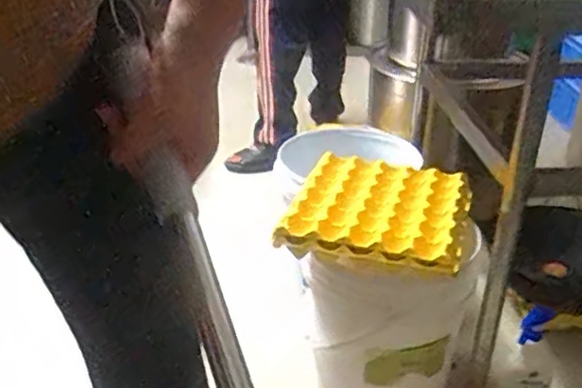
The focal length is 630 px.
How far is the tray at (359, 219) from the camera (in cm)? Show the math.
Edges: (275, 226), (462, 255)
Real size: about 31.4 cm
Size in the image = sqrt((462 - 275)^2 + (255 - 226)^2) = 189 px
Depth = focal length * real size / size in the image = 630 * 31.4 / 189 = 104.7 cm
